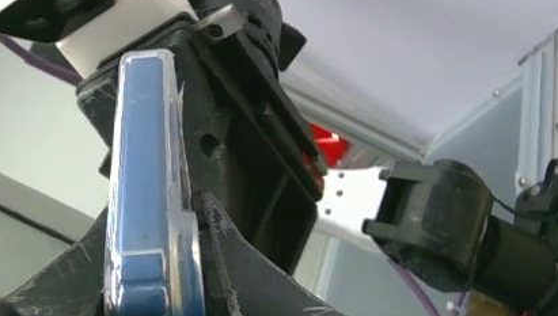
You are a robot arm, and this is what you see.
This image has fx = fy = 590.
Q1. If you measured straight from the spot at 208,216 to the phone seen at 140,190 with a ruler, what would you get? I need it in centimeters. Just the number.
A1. 4.8

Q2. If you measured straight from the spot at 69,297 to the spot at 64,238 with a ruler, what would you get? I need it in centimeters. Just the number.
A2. 303.9

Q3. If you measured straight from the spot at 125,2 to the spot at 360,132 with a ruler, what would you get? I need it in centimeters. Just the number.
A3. 68.9

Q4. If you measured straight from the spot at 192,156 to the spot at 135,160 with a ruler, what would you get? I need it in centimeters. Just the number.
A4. 12.8

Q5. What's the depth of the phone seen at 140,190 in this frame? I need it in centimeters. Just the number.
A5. 9.1

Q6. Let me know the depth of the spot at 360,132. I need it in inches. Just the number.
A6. 35.2

